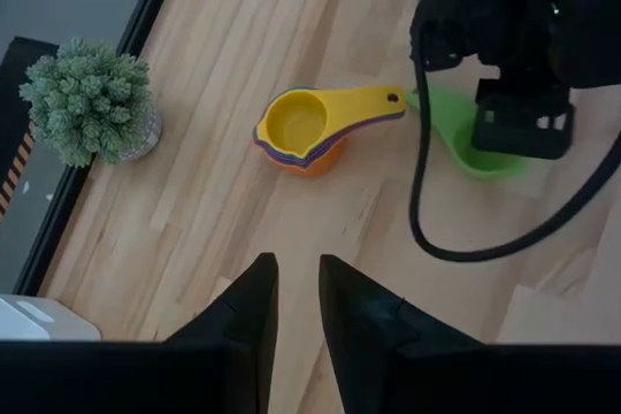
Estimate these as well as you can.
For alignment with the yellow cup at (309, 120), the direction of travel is right.
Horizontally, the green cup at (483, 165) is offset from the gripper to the right.
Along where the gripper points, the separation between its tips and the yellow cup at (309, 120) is 29 cm.
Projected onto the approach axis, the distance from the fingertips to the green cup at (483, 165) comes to 24 cm.
